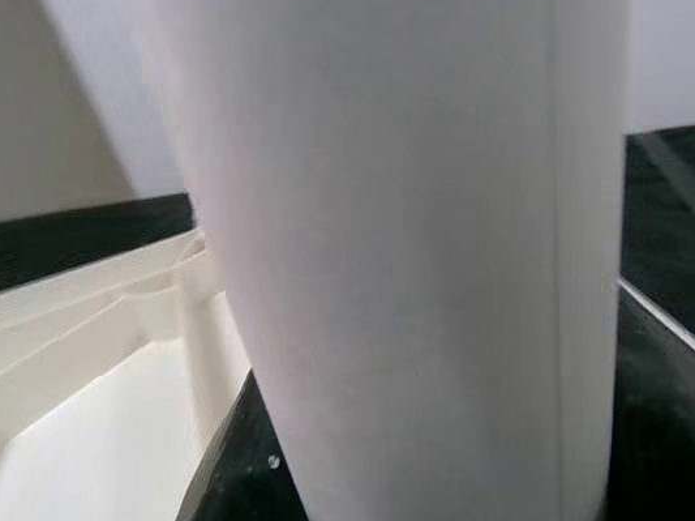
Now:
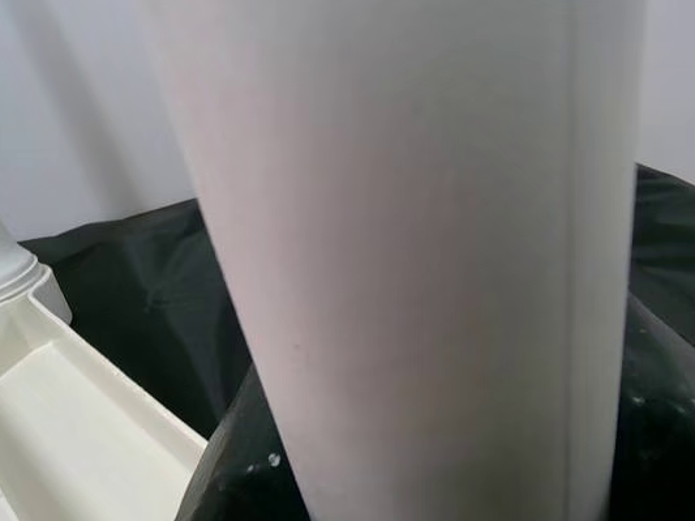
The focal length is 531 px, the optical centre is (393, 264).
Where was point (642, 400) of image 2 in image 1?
on the gripper
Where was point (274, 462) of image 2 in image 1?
on the gripper
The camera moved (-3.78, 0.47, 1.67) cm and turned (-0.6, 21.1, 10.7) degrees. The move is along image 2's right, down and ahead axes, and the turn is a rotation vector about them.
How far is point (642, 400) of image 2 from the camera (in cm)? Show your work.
Same point in image 1: it moves with the camera, so can't triangulate
Depth by eye ≈ 6.4 cm
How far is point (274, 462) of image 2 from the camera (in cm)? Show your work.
Same point in image 1: it moves with the camera, so can't triangulate
Depth by eye ≈ 5.9 cm
